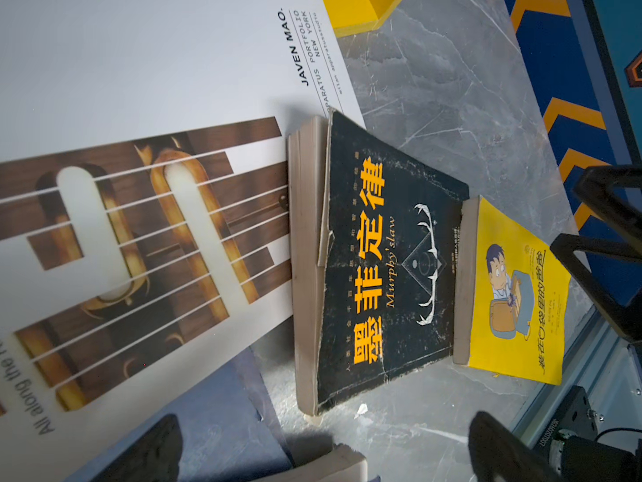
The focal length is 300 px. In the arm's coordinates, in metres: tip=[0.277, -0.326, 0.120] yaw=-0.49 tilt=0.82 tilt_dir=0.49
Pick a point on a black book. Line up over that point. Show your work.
Black book: pixel (386, 262)
Where the gripper would land: (245, 385)
Error right in the image ≈ 0.084 m
Error up in the image ≈ 0.068 m
Image right, in the arm's axes = (cos(yaw), sin(yaw)) = (cos(-0.49), sin(-0.49)) = (0.882, -0.471)
Image up, in the arm's axes = (-sin(yaw), cos(yaw)) = (0.471, 0.882)
Move = error right × image right + error up × image up = 0.084 × (0.882, -0.471) + 0.068 × (0.471, 0.882) = (0.106, 0.020) m
Goal = tip + move = (0.277, -0.326) + (0.106, 0.020) = (0.383, -0.306) m
Length of the move = √(0.106² + 0.020²) = 0.108 m
Lined up already (within 0.02 m)? 0.108 ≥ 0.02, so no
